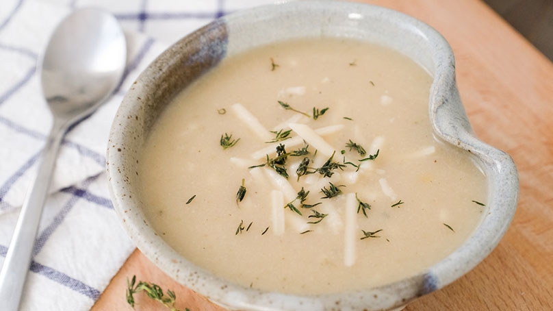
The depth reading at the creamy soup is 33.4 cm.
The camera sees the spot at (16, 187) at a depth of 37.9 cm.
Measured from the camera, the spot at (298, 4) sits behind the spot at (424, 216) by 6.3 cm.
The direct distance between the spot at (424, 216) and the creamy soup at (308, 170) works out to 4.5 cm.
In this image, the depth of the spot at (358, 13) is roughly 37.8 cm.
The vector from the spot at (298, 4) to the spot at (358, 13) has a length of 2.5 cm.
